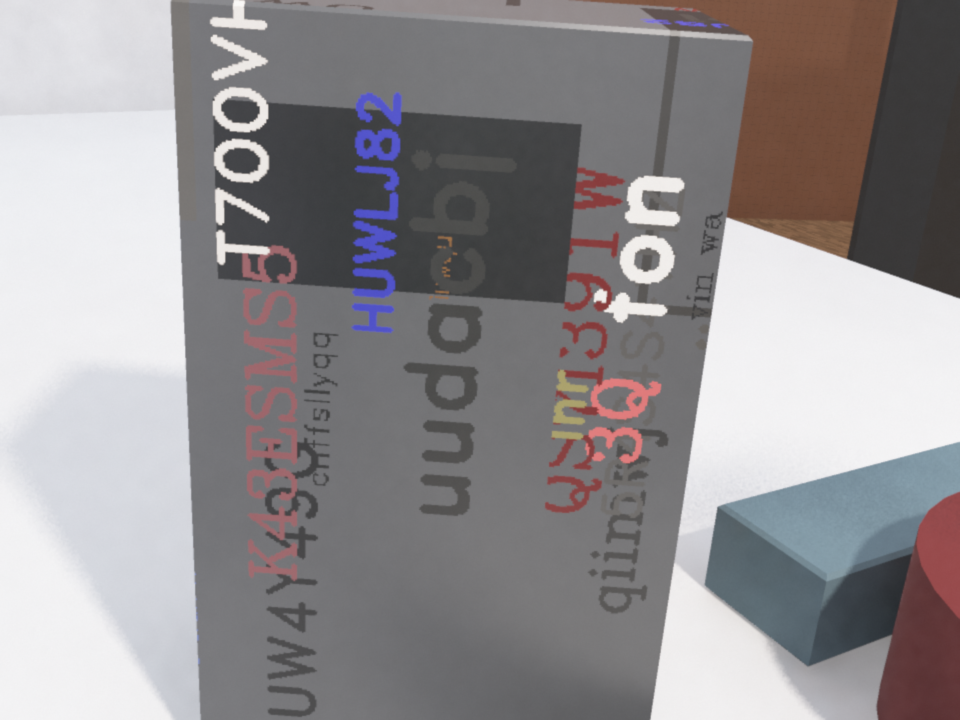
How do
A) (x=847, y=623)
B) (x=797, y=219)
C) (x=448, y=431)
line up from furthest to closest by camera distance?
(x=797, y=219) → (x=847, y=623) → (x=448, y=431)

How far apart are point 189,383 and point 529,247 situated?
7.0 cm

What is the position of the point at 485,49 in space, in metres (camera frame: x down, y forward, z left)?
(-0.052, 0.184, -0.001)

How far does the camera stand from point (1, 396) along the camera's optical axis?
0.413 meters

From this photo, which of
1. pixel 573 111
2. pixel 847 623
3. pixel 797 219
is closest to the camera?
pixel 573 111

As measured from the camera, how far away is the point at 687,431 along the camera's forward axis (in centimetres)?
20.9

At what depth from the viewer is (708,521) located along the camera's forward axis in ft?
1.176

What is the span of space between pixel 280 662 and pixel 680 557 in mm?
148

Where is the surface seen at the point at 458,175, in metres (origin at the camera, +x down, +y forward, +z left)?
(-0.033, 0.192, 0.004)

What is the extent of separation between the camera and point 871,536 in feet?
0.979

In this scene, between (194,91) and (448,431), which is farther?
(448,431)

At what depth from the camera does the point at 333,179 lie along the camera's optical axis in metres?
0.193

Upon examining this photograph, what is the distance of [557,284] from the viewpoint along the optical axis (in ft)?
0.652

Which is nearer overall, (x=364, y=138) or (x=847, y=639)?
(x=364, y=138)

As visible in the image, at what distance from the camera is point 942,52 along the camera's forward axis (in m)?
1.255

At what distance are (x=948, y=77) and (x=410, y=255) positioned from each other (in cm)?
123.0

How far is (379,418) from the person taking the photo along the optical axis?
0.210 metres

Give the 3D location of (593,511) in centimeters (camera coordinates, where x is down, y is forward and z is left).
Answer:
(3.0, 21.6, -2.3)

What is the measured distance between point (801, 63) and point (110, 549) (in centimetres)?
354.5

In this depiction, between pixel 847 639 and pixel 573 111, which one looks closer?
pixel 573 111

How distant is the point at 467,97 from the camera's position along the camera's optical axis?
18.7cm

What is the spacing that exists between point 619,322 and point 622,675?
8.0 centimetres

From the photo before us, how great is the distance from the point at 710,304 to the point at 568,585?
0.066 meters
